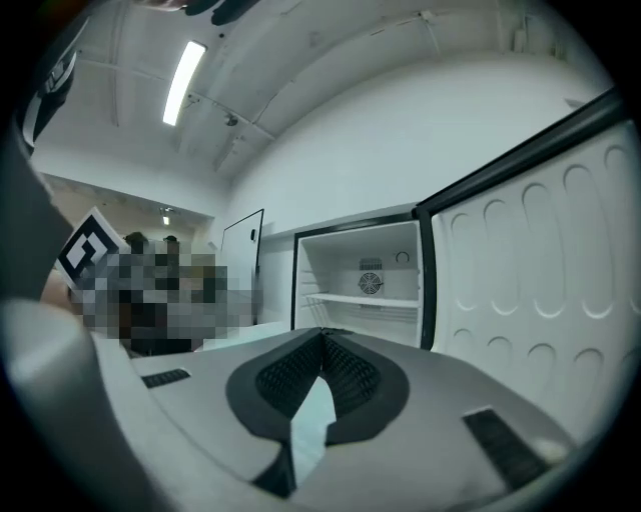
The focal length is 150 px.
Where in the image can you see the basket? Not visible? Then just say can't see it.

can't see it

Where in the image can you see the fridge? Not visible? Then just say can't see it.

367,284

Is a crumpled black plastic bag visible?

nope

